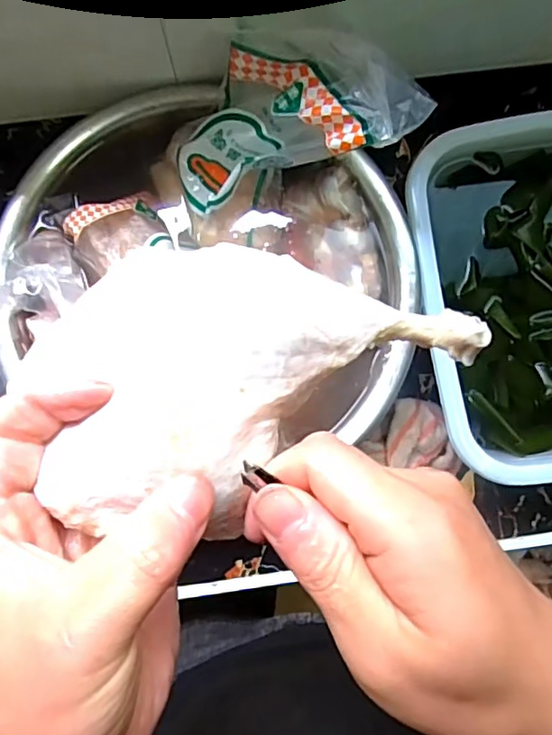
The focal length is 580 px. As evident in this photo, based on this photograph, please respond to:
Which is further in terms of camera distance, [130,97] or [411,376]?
[411,376]

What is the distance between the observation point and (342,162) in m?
0.49

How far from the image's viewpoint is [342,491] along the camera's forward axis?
7.13 inches

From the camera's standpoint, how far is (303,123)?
419 mm

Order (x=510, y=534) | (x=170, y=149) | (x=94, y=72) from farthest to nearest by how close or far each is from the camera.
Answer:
(x=510, y=534) → (x=170, y=149) → (x=94, y=72)

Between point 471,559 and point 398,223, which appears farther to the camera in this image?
point 398,223

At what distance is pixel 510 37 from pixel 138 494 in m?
0.50

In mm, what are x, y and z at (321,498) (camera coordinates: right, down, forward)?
(15, 42, 186)

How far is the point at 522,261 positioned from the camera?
0.52 meters

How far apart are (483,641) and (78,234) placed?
414 millimetres

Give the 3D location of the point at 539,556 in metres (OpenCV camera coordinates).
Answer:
(0.564, 0.404, 1.237)

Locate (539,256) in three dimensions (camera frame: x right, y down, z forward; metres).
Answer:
(0.234, -0.099, 0.514)

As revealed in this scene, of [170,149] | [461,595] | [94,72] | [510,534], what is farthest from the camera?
[510,534]

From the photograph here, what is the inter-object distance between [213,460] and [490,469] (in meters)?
0.37

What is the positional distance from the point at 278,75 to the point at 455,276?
22.5 centimetres

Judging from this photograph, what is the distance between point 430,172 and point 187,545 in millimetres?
422

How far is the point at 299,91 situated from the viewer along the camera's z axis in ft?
1.35

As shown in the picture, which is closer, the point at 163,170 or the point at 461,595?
the point at 461,595

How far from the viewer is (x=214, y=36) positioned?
444 millimetres

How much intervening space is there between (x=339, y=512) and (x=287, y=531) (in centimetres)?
1.8

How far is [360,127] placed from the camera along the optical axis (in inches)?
15.91

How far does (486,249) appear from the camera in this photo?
51.7cm

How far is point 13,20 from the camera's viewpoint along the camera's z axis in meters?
0.40
